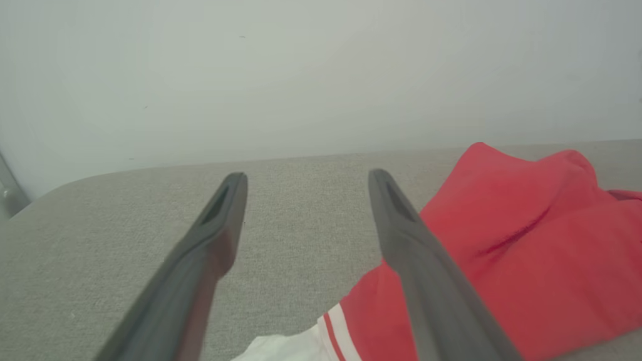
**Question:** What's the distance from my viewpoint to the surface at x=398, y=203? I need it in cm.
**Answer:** 8.8 centimetres.

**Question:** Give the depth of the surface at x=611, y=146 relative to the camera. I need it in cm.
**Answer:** 46.2 centimetres.

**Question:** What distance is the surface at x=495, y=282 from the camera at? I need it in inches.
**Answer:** 8.5 inches.

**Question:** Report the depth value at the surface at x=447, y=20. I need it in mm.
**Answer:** 527 millimetres.

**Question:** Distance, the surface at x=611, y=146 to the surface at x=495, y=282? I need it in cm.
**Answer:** 43.5 centimetres.

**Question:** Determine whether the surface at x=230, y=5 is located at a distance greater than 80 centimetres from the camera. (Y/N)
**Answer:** N.

